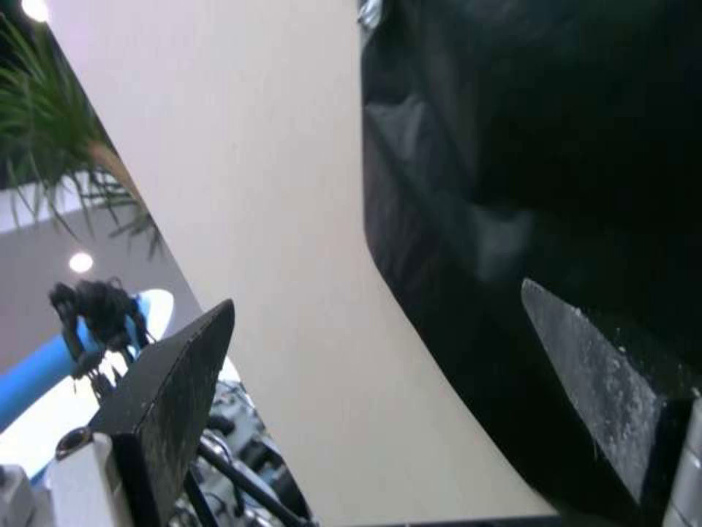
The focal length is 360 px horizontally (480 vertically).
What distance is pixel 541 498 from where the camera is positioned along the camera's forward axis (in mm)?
341

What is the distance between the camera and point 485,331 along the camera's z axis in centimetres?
29.3

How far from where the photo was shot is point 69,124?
47.40 inches

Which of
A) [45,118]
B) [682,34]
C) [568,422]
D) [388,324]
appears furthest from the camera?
[45,118]

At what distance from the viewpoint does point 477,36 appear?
0.795 feet

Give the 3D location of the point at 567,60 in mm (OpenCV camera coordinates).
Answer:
(134, -97, 218)

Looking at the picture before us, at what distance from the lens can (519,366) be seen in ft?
0.931

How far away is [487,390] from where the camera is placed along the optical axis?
30.8cm

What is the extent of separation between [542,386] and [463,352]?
6.3cm

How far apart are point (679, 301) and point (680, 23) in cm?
12.2

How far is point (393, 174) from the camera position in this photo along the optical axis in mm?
307

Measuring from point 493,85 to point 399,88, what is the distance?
7.3cm

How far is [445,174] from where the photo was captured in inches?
11.04

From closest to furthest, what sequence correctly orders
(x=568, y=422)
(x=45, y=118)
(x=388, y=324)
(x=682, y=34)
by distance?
1. (x=682, y=34)
2. (x=568, y=422)
3. (x=388, y=324)
4. (x=45, y=118)

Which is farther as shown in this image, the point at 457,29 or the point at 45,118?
the point at 45,118

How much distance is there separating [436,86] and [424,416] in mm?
268

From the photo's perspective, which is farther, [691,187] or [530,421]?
[530,421]

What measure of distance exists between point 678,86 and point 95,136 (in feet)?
4.851

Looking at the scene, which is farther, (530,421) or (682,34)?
(530,421)

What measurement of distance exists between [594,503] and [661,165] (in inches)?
7.97

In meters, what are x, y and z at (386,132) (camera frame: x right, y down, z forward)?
(0.030, -0.086, 0.300)

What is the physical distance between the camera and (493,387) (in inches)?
11.93

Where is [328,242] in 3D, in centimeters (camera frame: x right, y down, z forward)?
(-2.6, -2.2, 41.8)
